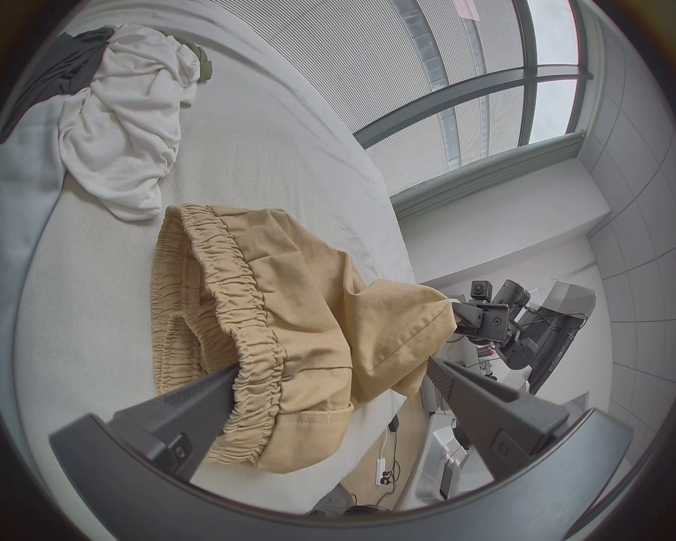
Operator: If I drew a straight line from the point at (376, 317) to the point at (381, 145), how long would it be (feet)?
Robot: 5.0
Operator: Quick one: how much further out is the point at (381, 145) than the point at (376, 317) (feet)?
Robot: 3.5
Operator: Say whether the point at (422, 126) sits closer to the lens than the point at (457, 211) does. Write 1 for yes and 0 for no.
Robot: 1
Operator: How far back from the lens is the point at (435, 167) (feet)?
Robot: 4.9
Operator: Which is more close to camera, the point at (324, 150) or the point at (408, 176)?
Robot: point at (324, 150)
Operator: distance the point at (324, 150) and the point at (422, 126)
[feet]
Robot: 3.9
